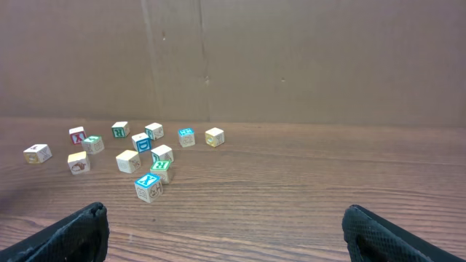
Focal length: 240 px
Which direction, right or left, gets the cream picture cube @ <214, 134> over to the picture-face cube @ <128, 160>?
[A] left
[B] right
[A] left
After a forward step of 0.71m, would the gripper's fingertips sit beyond the cream picture cube @ <214, 134>?
[A] Yes
[B] No
[A] Yes
